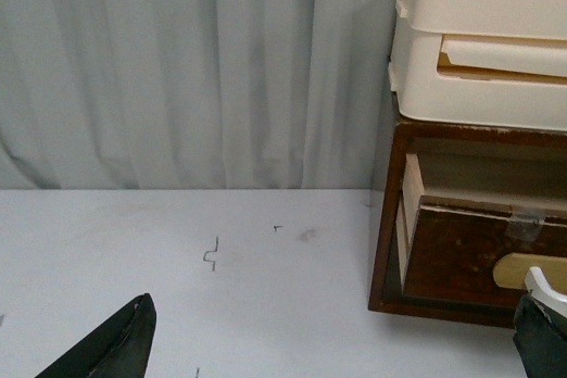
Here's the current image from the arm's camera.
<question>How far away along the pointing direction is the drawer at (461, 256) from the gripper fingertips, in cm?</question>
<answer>15.9cm.</answer>
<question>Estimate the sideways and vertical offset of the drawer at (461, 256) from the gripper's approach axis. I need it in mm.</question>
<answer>Right by 109mm / down by 105mm.</answer>
